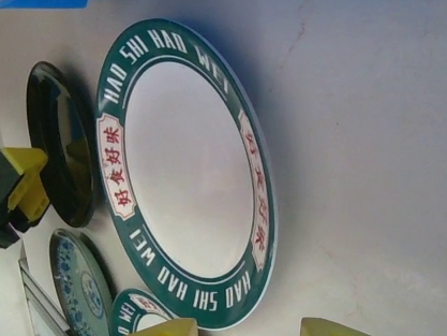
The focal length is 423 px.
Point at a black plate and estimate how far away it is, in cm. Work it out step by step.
Position in the image: (62, 140)
Opposite edges: (49, 63), (73, 227)
Size in pixels = √((73 - 49)² + (227 - 63)²) = 166 px
Physical size ≈ 14.6 cm
Depth = focal length × physical size / size in pixels = 423 × 14.6 / 166 = 37.2 cm
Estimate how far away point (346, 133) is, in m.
0.167
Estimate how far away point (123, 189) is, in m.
0.307
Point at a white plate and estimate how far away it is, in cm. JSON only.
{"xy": [186, 172], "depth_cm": 25.0}
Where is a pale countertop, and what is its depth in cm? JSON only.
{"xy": [439, 124], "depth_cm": 14.0}
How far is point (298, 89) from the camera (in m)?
0.180
